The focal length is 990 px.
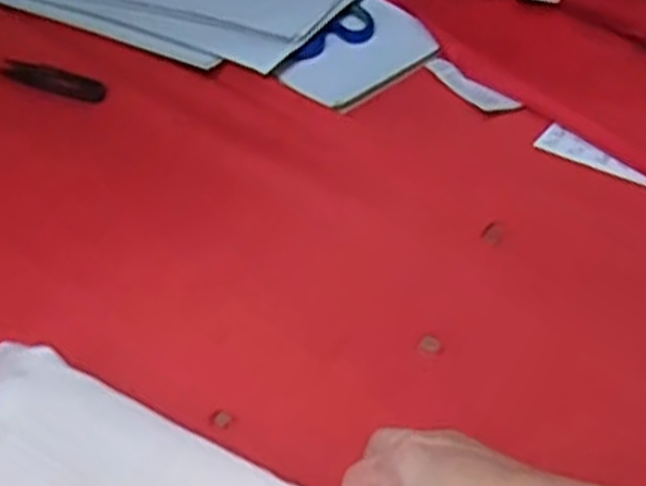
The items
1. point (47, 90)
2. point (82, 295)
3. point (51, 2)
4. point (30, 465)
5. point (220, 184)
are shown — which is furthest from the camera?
point (51, 2)

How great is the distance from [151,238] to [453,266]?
0.189 meters

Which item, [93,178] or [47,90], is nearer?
[93,178]

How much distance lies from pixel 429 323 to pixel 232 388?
118mm

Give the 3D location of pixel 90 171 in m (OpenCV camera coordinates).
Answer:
(-0.155, -0.048, 0.665)

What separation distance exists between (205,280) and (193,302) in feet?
0.059

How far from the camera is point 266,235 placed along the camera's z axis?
24.64 inches

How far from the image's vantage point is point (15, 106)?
2.393ft

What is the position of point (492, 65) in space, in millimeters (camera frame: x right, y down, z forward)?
(126, -133, 726)

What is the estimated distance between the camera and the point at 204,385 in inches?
21.65

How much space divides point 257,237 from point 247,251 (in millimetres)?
15

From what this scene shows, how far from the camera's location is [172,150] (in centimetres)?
68.0

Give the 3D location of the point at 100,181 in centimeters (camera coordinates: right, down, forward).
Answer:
(-14.7, -4.1, 65.9)

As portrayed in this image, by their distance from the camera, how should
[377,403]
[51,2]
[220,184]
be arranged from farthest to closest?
[51,2], [220,184], [377,403]

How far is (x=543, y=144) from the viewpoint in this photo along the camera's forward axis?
26.72 inches

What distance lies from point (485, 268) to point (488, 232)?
0.110 ft

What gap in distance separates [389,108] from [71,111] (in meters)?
0.229

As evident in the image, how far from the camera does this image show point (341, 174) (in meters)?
0.658

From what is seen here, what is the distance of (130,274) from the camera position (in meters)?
0.604

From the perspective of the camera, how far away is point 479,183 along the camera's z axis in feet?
2.149

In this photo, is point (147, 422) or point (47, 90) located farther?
point (47, 90)

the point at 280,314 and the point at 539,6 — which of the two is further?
the point at 539,6

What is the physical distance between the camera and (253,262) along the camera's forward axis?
1.997 feet
